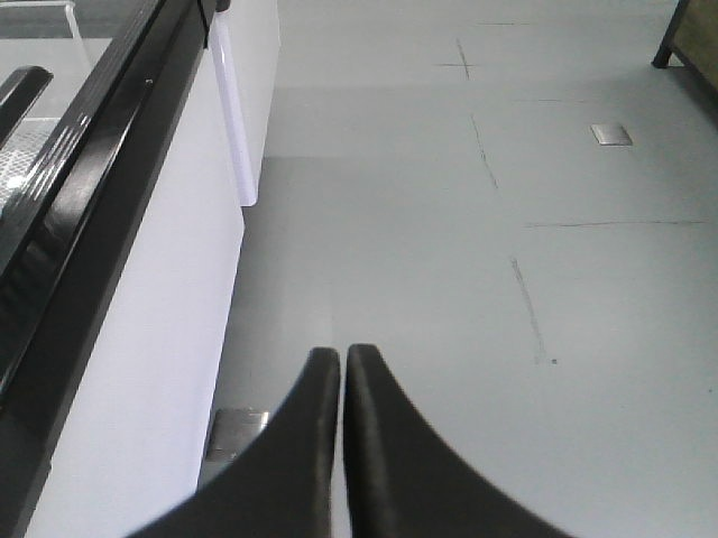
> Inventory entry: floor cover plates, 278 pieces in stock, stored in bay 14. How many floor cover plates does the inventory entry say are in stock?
The entry says 278 pieces are in stock.
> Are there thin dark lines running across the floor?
Yes, there are.
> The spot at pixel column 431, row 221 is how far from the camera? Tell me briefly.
About 5.3 feet.
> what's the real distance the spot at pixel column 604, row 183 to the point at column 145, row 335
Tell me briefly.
It comes to 5.2 feet.
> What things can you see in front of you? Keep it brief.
Grey floor, metal floor plates, white panel with black rails, dark gripper fingers
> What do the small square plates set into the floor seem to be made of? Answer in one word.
Metal
